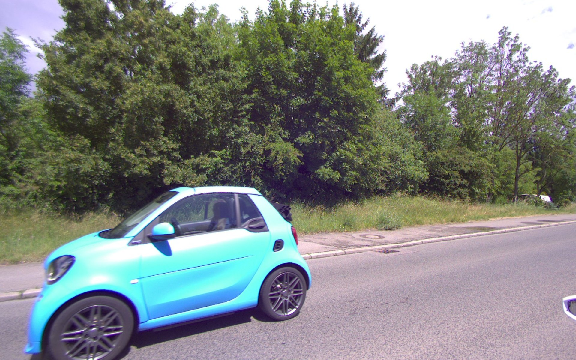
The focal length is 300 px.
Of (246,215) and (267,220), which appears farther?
(267,220)

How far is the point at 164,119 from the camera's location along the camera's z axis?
10.4m

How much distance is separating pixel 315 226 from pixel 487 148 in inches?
890

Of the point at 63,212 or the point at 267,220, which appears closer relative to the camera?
the point at 267,220

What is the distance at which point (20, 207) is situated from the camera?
9.16 m

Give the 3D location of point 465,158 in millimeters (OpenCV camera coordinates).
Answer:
(12149, -1595, 20513)

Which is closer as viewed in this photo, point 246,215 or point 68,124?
point 246,215

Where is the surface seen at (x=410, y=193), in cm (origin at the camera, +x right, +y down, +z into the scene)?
(876, 80, 2150)

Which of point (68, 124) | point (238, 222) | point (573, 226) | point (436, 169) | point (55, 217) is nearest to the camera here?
point (238, 222)

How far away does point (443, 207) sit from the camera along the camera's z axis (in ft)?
49.9

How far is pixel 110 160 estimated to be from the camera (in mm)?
9921

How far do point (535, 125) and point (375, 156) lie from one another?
59.3ft

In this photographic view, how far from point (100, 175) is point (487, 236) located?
13.0 metres

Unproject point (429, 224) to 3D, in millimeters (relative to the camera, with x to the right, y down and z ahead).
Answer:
(5640, 1649, 11970)

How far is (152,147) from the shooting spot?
9.40 meters

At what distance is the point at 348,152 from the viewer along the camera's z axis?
12561 mm

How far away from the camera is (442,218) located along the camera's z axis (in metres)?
13.1

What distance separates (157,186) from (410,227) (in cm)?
969

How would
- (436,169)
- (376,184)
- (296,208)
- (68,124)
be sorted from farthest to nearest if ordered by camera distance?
(436,169) → (376,184) → (68,124) → (296,208)

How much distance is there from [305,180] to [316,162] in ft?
3.25

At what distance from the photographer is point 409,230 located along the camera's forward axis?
1035 cm

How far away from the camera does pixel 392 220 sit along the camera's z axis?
10953 millimetres

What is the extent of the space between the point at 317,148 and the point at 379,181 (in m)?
4.74
